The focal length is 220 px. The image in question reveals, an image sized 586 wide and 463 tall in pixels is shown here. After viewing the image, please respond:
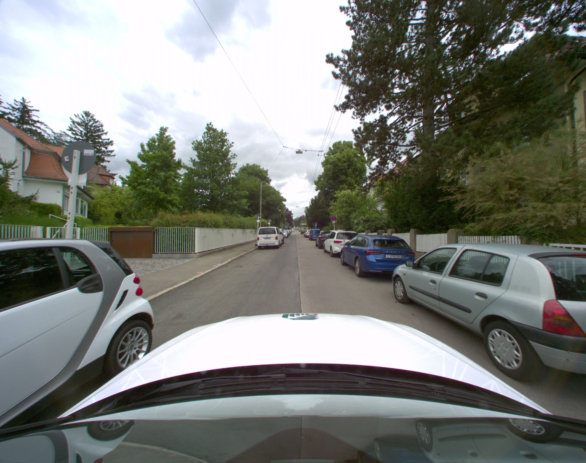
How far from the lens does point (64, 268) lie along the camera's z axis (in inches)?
85.3

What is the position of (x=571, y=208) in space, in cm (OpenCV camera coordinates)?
(652, -50, 520)

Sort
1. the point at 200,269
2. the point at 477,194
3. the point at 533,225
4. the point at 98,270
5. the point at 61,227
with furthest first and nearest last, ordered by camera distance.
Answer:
the point at 61,227 > the point at 200,269 > the point at 477,194 > the point at 533,225 > the point at 98,270

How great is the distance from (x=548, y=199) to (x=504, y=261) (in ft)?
16.5

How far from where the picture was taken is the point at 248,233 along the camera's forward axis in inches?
1020

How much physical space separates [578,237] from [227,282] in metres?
10.5

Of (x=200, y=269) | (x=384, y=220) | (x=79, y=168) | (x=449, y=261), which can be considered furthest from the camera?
(x=384, y=220)

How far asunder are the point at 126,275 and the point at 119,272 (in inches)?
3.1

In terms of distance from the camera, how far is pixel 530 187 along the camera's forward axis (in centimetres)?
569

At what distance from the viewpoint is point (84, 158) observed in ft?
12.6

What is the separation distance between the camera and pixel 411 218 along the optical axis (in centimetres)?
1078

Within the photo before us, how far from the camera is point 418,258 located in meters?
4.28

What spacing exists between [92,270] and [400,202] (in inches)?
465

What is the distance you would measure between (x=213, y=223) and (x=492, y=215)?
14.1m

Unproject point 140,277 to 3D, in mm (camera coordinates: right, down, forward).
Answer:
(-1956, 578, 2746)

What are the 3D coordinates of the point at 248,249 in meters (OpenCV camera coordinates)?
(-4.00, 1.55, 18.04)

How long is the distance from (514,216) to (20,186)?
29693 millimetres

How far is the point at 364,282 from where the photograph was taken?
267 inches

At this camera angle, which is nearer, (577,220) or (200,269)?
(577,220)

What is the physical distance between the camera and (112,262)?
2397 mm

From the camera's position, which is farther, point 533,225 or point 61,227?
point 61,227

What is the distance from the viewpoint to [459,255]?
134 inches

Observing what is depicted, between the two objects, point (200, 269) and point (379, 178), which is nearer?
point (200, 269)
